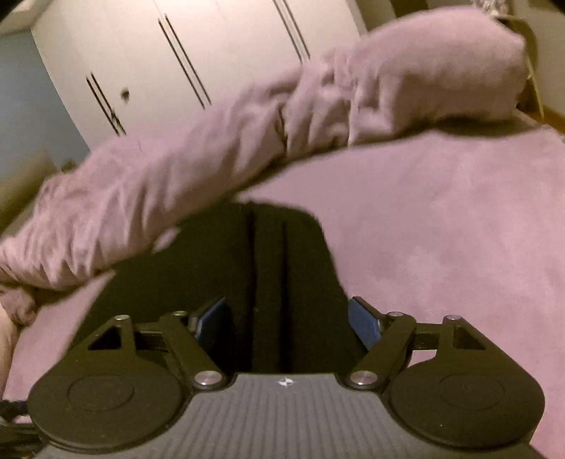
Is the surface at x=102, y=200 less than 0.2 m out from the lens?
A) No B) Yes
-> A
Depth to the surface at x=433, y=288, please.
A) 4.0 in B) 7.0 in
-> B
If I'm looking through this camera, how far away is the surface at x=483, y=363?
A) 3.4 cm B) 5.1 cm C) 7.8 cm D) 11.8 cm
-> B
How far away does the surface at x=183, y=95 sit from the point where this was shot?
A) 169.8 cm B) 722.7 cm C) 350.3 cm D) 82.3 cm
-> A
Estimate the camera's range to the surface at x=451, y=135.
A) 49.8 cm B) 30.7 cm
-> B
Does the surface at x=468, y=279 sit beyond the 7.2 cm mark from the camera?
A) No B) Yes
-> B
